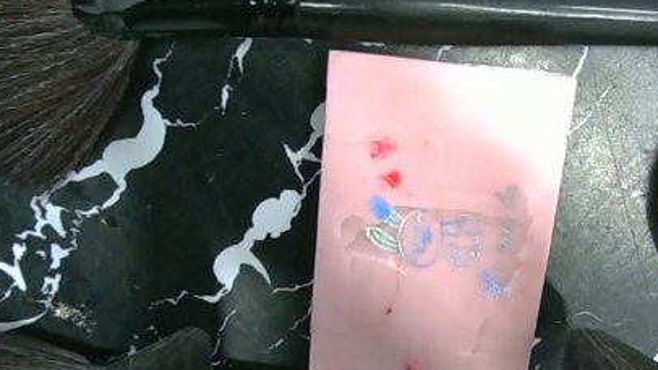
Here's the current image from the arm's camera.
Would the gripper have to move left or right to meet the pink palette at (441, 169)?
right

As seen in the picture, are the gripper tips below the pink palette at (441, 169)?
yes

